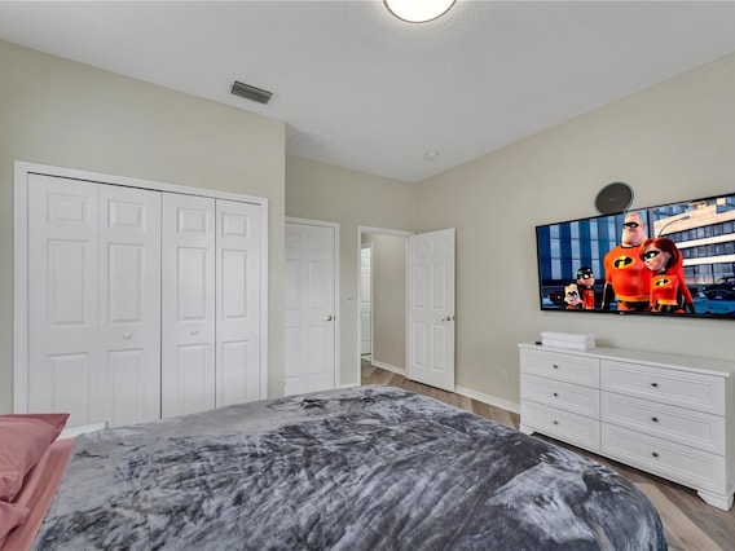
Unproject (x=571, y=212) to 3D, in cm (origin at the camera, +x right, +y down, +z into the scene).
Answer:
(186, -57, 315)

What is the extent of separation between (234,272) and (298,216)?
134cm

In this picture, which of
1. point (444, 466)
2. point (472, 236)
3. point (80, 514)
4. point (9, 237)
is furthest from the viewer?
point (472, 236)

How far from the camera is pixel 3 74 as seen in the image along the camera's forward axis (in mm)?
2322

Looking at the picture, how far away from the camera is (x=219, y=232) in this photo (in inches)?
117

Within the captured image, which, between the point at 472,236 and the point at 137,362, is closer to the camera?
the point at 137,362

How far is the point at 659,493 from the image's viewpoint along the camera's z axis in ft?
6.95

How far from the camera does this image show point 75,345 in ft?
8.09

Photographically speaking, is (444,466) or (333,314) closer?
(444,466)

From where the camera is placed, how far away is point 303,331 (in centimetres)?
420

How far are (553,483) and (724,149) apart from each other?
8.48ft

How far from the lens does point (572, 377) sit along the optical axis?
2691mm

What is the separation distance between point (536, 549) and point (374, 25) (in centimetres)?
250

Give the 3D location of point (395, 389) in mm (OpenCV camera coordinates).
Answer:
(172, 692, 2139)

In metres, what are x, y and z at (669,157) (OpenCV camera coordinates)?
(2.22, -0.87, 2.51)

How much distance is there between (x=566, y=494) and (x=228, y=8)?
8.91 ft

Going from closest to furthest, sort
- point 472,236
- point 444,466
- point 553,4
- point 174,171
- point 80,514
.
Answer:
point 80,514 < point 444,466 < point 553,4 < point 174,171 < point 472,236

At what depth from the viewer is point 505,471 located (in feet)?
3.89

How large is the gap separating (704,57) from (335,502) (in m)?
3.38

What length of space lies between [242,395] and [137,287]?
3.87ft

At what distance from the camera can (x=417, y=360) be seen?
4819mm

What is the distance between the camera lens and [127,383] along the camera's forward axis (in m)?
2.61
